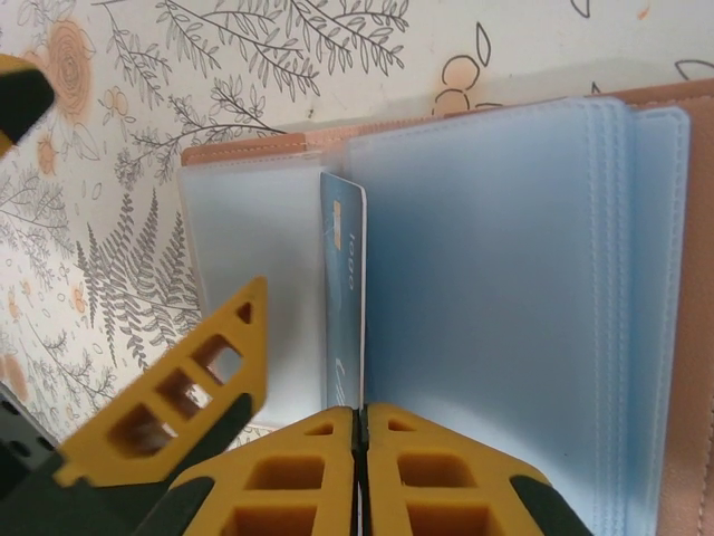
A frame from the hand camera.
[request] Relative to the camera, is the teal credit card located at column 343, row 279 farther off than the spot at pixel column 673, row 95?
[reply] yes
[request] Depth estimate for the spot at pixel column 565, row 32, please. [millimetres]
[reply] It's roughly 89 mm from the lens.
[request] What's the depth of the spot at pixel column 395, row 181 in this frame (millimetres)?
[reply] About 108 mm from the camera.
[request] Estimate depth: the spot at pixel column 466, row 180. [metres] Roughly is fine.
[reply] Roughly 0.10 m.
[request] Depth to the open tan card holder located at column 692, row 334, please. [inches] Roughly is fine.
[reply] Around 3 in.
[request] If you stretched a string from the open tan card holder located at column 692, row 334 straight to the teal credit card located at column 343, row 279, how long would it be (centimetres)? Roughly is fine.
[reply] Looks like 7 cm.
